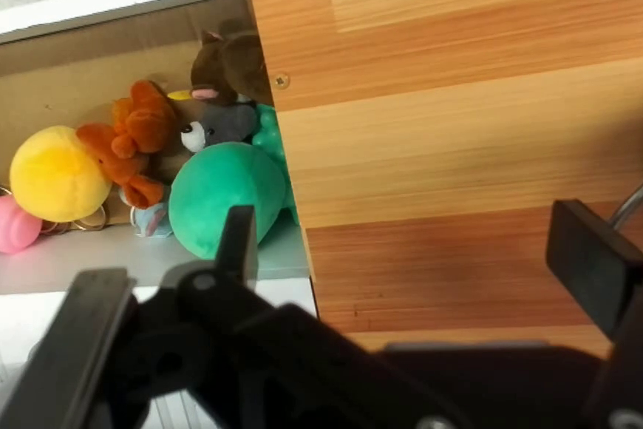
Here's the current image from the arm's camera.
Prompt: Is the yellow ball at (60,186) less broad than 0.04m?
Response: nope

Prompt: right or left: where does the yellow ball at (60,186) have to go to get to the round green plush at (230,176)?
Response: right

